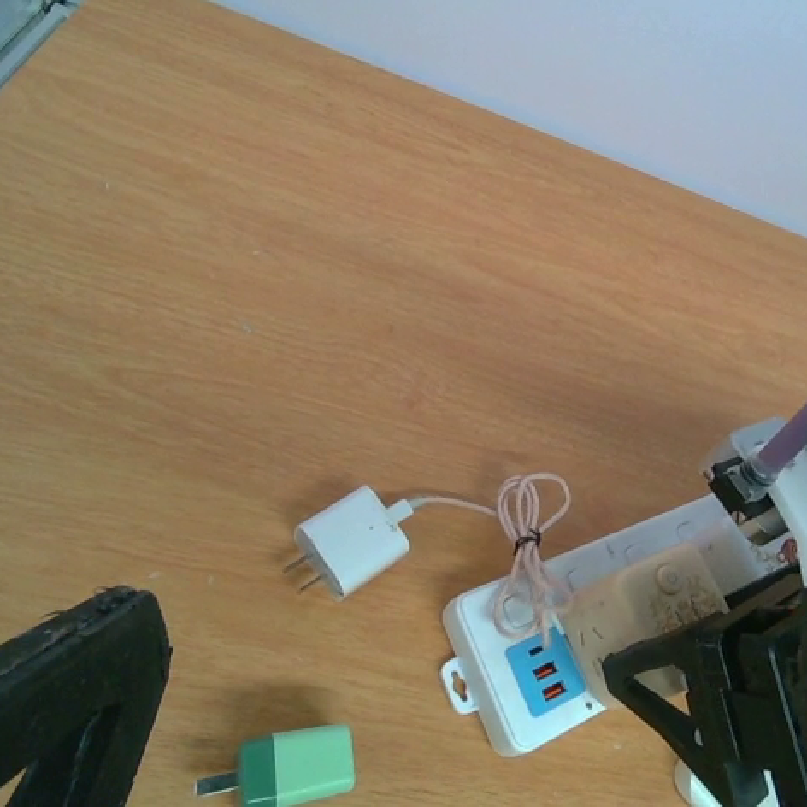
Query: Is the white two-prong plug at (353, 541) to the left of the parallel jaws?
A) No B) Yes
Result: B
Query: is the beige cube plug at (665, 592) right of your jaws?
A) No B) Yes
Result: B
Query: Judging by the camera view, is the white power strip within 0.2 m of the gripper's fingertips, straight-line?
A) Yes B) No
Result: B
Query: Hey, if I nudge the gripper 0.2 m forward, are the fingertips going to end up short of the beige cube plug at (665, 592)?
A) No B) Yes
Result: A
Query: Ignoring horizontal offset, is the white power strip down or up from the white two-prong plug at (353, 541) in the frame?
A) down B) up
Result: A
